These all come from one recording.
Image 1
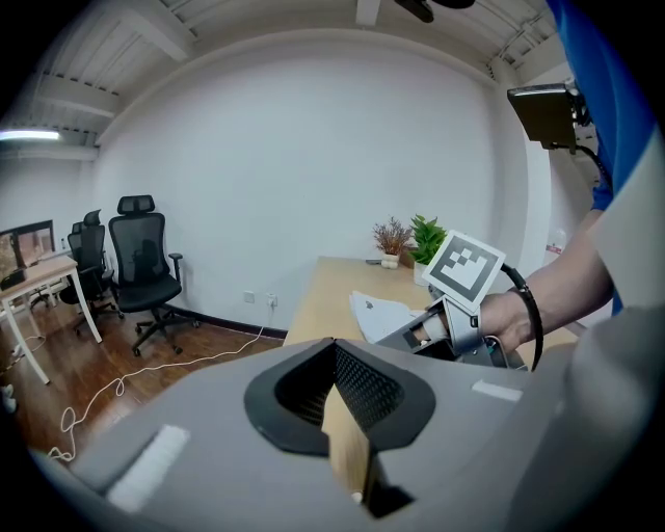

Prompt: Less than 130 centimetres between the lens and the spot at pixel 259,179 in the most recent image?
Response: Yes.

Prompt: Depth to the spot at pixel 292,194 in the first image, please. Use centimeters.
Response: About 95.9 centimetres.

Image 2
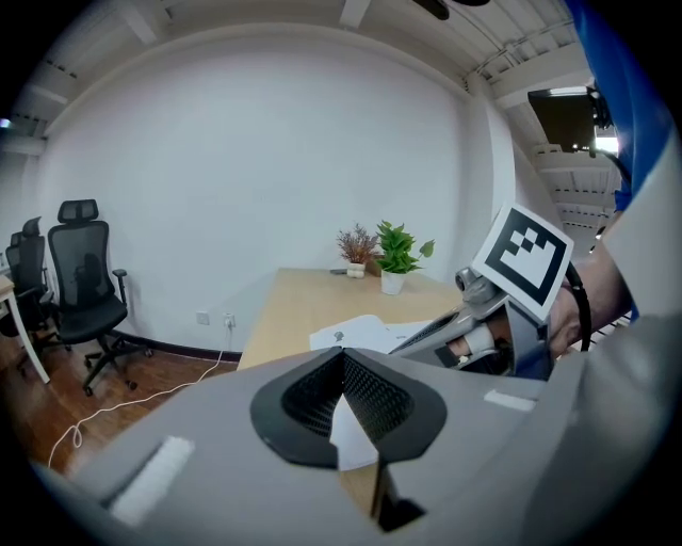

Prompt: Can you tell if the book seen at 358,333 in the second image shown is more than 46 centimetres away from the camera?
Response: No.

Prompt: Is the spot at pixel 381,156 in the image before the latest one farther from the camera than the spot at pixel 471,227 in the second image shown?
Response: No.

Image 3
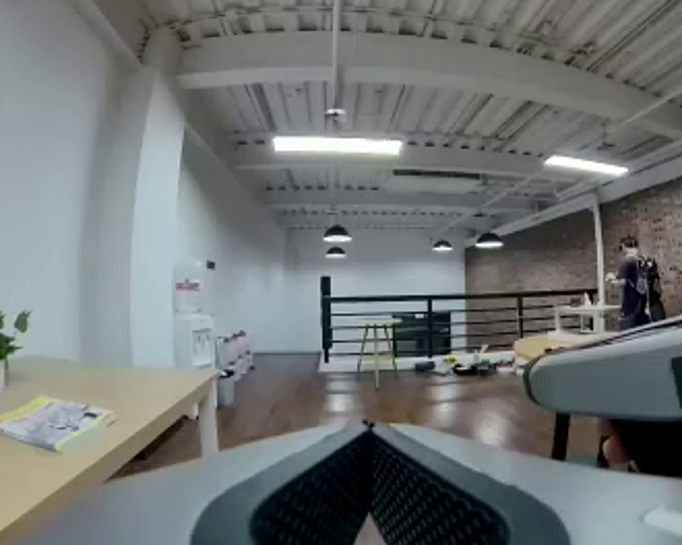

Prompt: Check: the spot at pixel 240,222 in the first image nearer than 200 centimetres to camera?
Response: Yes.

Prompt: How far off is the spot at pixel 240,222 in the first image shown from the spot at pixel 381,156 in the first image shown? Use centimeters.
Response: About 107.1 centimetres.

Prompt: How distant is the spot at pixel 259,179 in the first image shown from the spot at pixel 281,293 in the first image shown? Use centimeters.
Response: About 83.6 centimetres.

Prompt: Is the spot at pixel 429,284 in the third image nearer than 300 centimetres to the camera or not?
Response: No.

